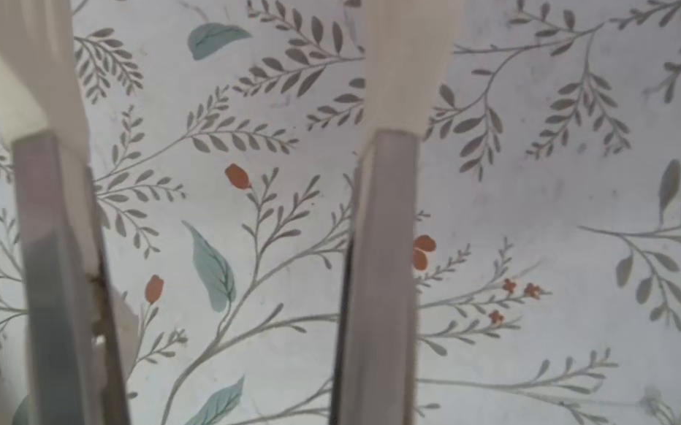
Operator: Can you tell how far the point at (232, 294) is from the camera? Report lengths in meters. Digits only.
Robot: 0.173
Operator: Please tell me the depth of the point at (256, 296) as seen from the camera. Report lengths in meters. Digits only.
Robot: 0.173
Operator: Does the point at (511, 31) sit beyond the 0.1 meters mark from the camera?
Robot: Yes
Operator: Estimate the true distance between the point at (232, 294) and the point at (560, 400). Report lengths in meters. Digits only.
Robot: 0.109
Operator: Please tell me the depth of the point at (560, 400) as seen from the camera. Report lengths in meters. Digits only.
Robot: 0.174
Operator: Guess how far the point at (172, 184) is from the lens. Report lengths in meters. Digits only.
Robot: 0.173
